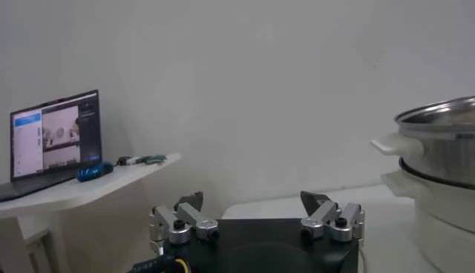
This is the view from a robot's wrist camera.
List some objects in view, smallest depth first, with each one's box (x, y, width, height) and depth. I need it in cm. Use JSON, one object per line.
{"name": "white steamer pot", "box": [381, 170, 94, 62], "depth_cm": 27.9}
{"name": "white steamer pot", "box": [415, 208, 60, 65], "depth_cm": 30.1}
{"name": "blue computer mouse", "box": [76, 162, 38, 20], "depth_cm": 49.7}
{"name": "black laptop", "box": [0, 90, 102, 111], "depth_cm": 72.1}

